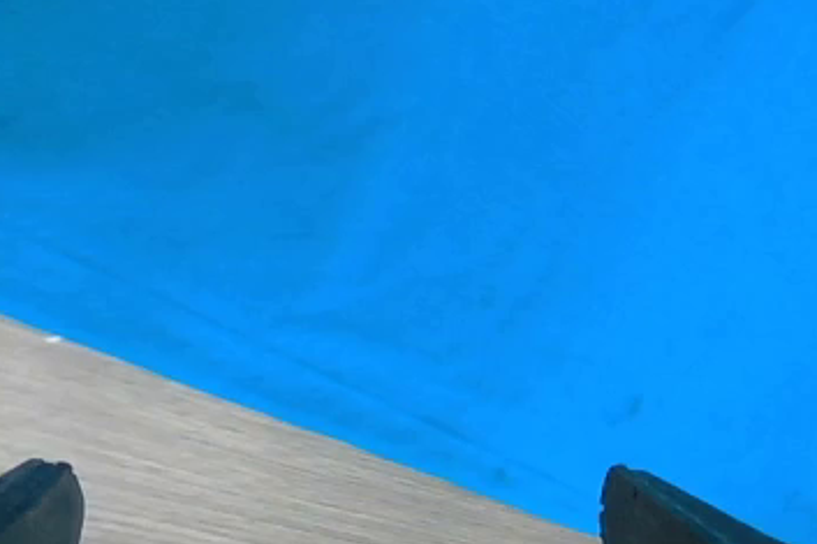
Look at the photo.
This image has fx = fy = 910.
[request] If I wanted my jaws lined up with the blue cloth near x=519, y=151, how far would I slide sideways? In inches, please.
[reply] About 2.0 inches right, I think.
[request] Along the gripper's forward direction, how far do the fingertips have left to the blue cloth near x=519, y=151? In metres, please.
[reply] Estimated 0.133 metres.
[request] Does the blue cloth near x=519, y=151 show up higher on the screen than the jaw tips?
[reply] Yes.
